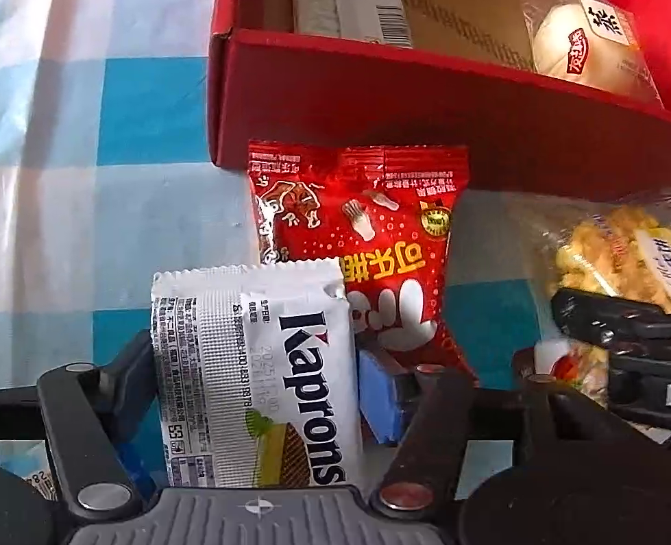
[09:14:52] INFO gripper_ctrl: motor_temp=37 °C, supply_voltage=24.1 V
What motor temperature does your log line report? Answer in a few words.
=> 37 °C
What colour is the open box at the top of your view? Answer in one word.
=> Red
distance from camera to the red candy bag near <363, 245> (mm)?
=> Maybe 160 millimeters.
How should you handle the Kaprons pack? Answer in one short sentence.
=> Grip it gently by its sides so the contents don't get crushed.
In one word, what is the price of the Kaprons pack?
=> Unknown
